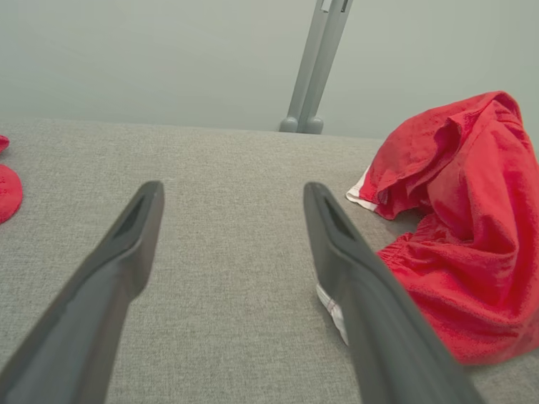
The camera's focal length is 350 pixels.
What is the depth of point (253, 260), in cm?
25.3
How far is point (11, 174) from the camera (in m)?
0.283
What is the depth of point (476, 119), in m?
0.234
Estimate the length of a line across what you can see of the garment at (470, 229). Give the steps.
Actual size ~ 18.3 cm
Opposite edges: (414, 116), (530, 350)
Apparent size = sqrt((530 - 414)**2 + (350 - 116)**2) = 261 px
